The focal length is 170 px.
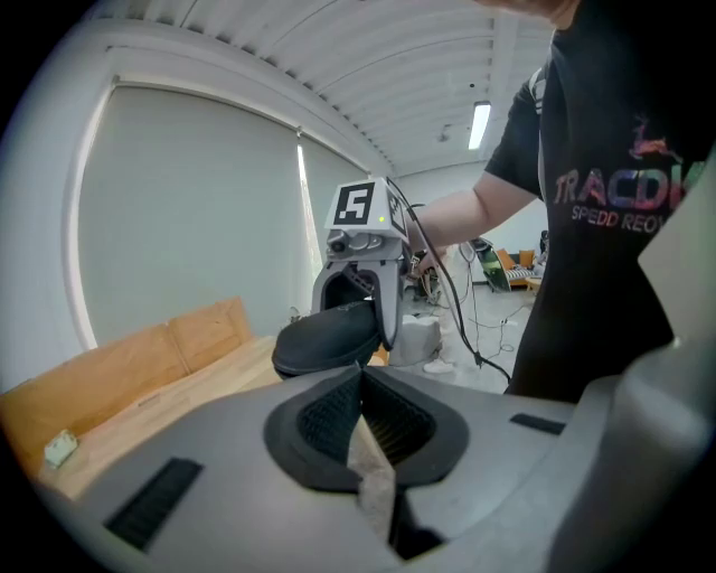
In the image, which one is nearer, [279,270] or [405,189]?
[279,270]

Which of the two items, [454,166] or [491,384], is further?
[454,166]

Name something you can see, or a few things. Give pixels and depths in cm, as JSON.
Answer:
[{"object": "case", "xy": [327, 337], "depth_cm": 11.3}]

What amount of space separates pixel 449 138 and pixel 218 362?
147.37 inches

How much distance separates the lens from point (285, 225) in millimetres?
1378

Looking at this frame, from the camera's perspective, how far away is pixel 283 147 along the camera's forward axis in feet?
4.201

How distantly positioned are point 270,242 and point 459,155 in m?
3.681

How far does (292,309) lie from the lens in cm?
143.3

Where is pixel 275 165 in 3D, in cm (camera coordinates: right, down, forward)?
(-73.7, -107.3, 123.4)

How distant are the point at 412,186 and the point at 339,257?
13.018ft

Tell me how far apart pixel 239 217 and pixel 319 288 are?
1.231 m

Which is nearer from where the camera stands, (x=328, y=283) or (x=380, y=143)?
(x=328, y=283)

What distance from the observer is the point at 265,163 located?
1.148 meters

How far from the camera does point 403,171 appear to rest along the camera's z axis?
10.784 feet

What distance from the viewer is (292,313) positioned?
143.2 centimetres

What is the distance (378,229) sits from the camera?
165 millimetres

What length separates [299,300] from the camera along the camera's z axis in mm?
1506

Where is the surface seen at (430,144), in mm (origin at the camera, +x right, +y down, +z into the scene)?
(1263, -2447, 2310)
